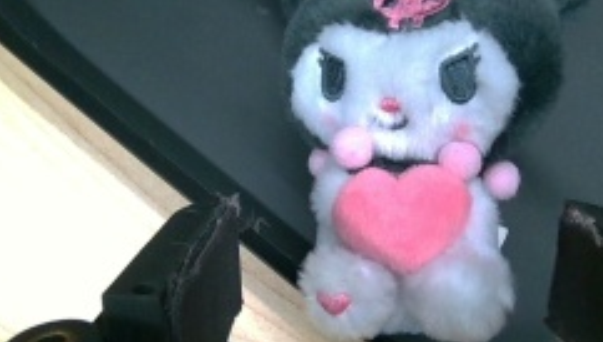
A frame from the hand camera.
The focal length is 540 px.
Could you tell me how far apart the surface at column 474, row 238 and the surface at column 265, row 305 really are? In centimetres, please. Roughly 8.9 cm.
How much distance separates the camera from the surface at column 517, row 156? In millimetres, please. 169 mm, roughly.
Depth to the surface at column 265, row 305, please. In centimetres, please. The surface at column 265, row 305 sits about 17.0 cm away.
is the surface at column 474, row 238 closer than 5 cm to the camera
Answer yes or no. no
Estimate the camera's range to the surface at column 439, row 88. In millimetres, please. Maybe 105 mm.
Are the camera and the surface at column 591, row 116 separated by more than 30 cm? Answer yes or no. no
